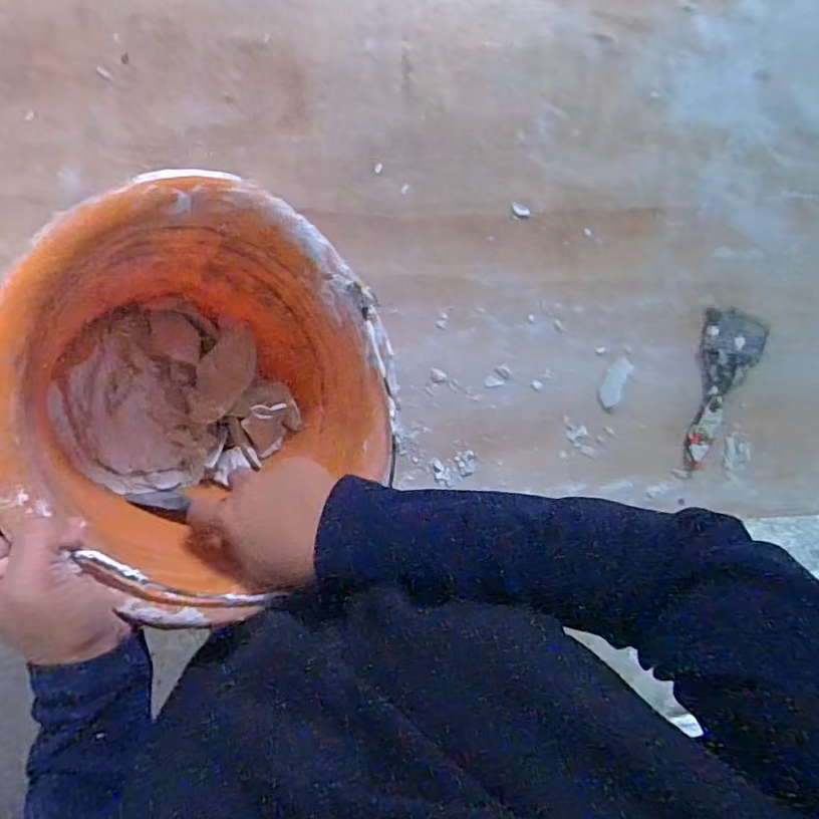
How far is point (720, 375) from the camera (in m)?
0.596
